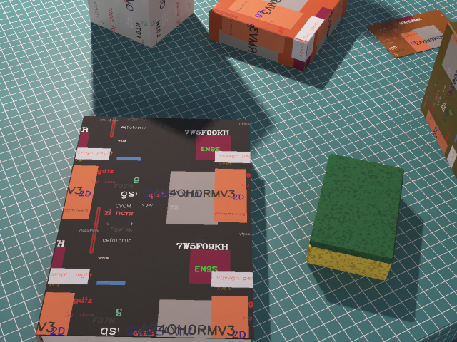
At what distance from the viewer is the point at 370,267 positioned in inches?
18.27

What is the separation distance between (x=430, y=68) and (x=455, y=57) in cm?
11.3

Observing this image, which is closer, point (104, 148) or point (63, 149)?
point (104, 148)

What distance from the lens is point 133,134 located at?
1.693ft

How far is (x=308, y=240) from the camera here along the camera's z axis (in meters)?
0.495

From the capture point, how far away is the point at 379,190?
1.618ft

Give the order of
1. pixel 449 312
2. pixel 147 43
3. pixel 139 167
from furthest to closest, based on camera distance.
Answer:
pixel 147 43 > pixel 139 167 > pixel 449 312

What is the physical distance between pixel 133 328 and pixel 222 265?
0.070 m

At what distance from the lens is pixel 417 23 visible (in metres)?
0.680

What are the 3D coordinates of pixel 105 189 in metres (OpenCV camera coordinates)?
(-0.087, 0.013, 0.478)

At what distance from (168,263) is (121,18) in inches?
11.60

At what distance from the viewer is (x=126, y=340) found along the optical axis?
409 millimetres

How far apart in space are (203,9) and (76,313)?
14.96 inches

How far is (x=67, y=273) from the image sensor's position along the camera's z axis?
42.9 cm

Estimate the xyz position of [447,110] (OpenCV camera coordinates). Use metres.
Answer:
(0.176, -0.048, 0.544)

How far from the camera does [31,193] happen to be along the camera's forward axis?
1.697 ft

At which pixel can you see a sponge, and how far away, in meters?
(357,217), 0.476 meters

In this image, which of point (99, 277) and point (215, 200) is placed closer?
point (99, 277)
